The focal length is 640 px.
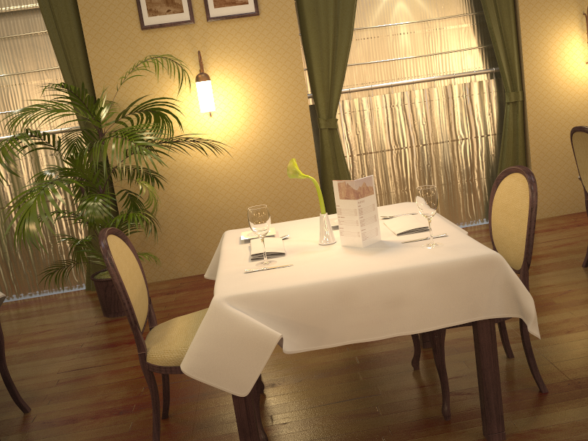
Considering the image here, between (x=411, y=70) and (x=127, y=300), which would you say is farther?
(x=411, y=70)

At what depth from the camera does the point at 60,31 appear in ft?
16.3

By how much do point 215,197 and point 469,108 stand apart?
2.31 metres

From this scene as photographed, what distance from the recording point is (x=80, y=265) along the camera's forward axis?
198 inches

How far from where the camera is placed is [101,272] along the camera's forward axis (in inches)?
189

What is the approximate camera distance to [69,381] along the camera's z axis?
11.9 ft

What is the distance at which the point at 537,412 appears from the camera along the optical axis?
102 inches

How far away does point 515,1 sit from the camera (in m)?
5.22

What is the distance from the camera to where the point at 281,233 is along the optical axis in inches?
119

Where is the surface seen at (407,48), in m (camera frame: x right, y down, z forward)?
(0.97, -1.47, 5.40)

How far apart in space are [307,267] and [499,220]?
1.00 m

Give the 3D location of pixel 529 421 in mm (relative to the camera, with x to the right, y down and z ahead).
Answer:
(934, 795, 2527)

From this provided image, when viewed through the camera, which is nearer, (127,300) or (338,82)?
(127,300)

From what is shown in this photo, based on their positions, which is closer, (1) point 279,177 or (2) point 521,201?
(2) point 521,201

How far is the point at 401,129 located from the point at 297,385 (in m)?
2.96

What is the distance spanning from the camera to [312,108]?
17.7 feet

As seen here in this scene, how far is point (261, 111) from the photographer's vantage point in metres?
5.18

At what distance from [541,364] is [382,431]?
0.88 meters

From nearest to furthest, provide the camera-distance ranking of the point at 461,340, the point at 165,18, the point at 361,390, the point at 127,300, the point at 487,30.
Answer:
the point at 127,300
the point at 361,390
the point at 461,340
the point at 165,18
the point at 487,30

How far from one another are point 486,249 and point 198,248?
11.2 ft

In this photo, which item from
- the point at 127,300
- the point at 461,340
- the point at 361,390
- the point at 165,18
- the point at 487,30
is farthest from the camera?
the point at 487,30

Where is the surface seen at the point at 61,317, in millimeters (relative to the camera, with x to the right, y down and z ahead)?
(-1702, 710, 4811)

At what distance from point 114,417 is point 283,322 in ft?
4.42
